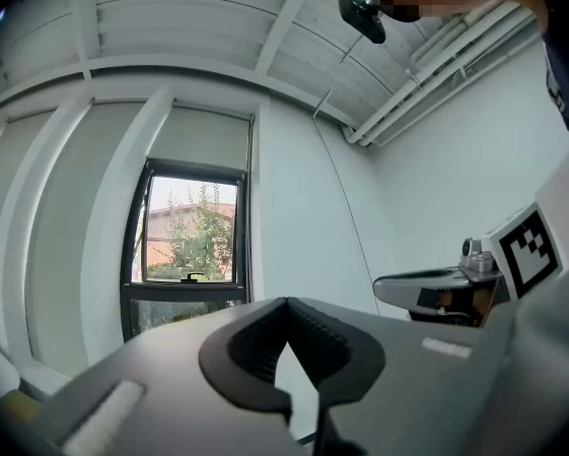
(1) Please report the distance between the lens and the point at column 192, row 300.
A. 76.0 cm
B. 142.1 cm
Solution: A
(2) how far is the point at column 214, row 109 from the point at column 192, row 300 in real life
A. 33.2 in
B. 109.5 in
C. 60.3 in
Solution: C
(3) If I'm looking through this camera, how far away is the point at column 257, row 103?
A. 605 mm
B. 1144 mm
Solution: B
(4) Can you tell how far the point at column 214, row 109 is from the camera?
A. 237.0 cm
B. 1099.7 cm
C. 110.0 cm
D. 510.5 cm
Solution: C
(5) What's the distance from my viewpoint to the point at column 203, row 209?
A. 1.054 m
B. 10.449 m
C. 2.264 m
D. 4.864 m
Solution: A
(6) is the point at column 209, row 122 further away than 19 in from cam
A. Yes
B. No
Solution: A
